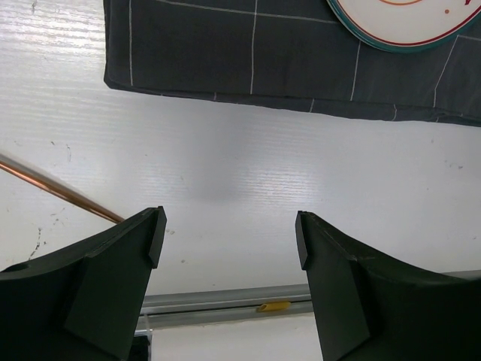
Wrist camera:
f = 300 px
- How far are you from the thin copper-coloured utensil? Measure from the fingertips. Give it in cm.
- 20.6 cm
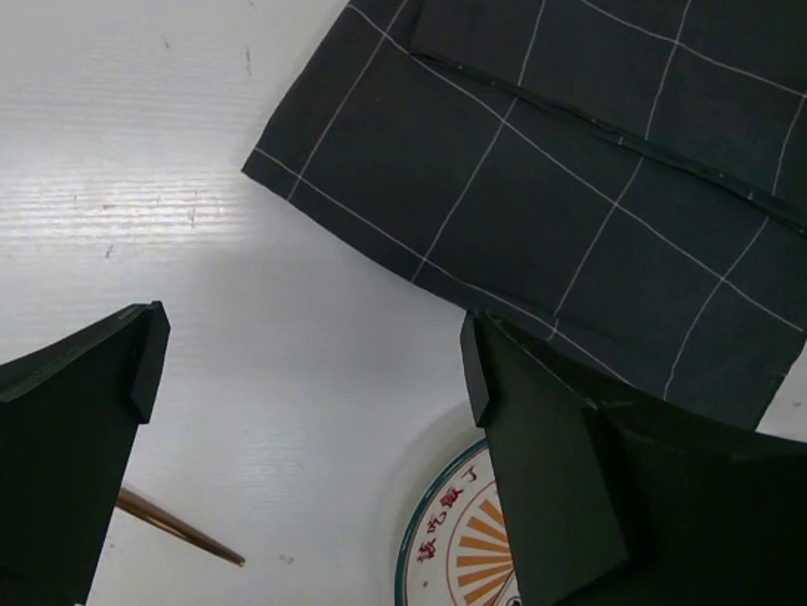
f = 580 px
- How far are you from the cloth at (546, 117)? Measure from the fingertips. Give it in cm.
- 25.4 cm
